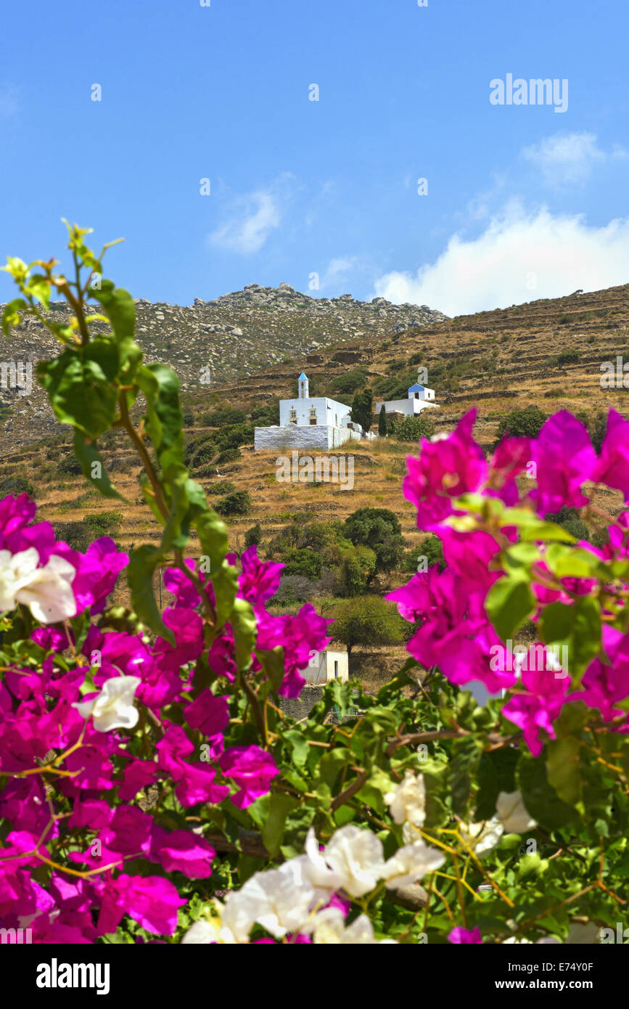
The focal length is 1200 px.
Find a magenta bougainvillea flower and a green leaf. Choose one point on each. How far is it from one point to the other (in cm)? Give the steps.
Magenta bougainvillea flower: at (445, 472), depth ≈ 63.8 cm
Green leaf: at (162, 411), depth ≈ 67.0 cm
Offset across the image ≈ 15.8 cm
Depth offset = 67.0 - 63.8 = 3.2 cm
Distance = √(offset across the image² + depth offset²) = √(15.8² + 3.2²) = 16.1 cm
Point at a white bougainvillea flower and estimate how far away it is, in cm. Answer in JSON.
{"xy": [273, 901], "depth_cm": 59.3}
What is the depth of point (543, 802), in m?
0.644
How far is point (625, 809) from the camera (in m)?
0.754
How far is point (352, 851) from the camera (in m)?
0.611
